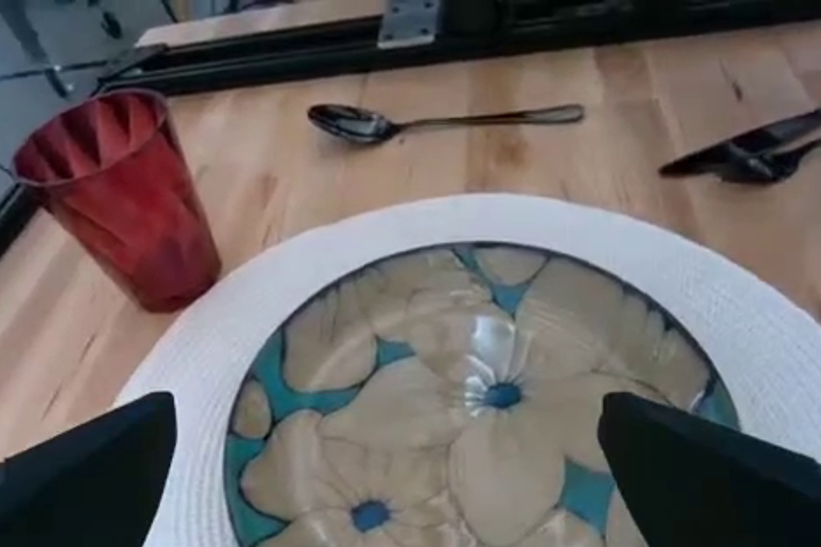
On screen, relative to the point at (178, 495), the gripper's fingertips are higher.
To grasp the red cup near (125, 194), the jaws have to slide left.
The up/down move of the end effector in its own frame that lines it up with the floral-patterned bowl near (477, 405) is 8 centimetres down.
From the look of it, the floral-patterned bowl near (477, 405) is 28 centimetres from the camera.
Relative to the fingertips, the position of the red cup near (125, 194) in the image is higher.
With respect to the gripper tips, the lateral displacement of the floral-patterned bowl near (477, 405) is 6 centimetres to the right.
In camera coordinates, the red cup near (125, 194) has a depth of 31 centimetres.
